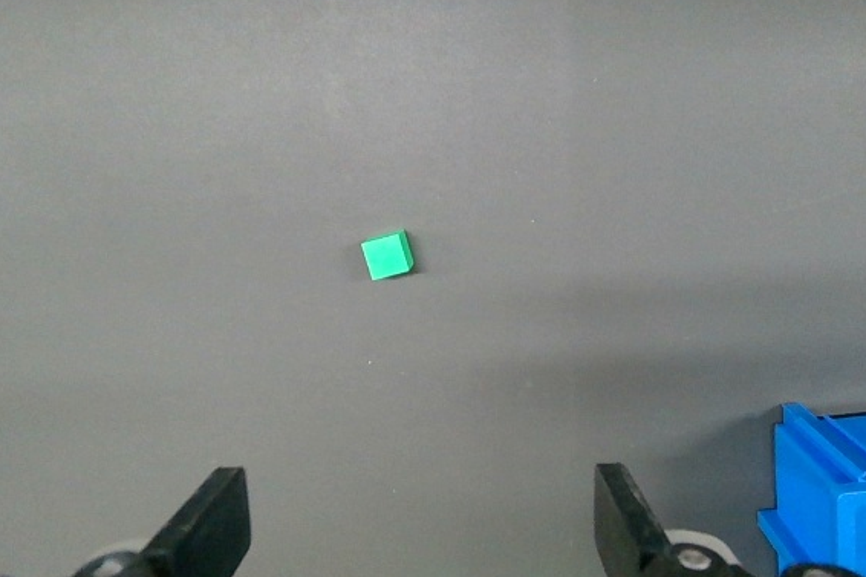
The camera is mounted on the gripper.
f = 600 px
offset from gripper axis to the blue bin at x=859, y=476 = 31.8 centimeters to the right; 11.4 centimeters down
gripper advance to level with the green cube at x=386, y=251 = 37.5 centimeters
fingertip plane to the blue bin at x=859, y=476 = 28.1 centimeters
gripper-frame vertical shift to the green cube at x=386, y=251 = 5.5 centimeters up
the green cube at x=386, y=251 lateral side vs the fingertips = left
